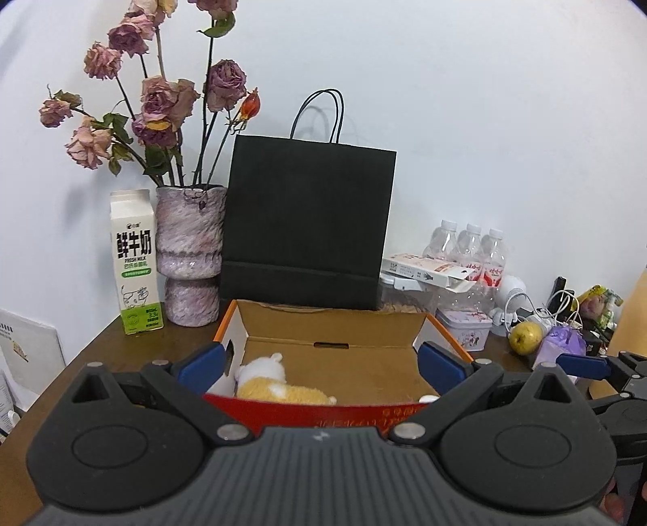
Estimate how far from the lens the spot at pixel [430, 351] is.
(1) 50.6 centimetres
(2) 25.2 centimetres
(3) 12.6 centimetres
(3)
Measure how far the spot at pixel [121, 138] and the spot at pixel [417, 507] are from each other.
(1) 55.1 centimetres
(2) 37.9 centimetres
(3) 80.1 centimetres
(1)
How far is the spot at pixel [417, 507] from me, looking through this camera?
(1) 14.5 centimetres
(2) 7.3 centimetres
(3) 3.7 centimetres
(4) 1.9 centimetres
(3)
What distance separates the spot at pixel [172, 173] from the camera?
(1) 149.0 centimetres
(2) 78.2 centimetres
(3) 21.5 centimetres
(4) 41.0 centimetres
(4)
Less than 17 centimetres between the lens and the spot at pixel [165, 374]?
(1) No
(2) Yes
(2)
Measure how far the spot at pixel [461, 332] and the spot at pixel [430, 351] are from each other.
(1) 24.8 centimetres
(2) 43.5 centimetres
(2)
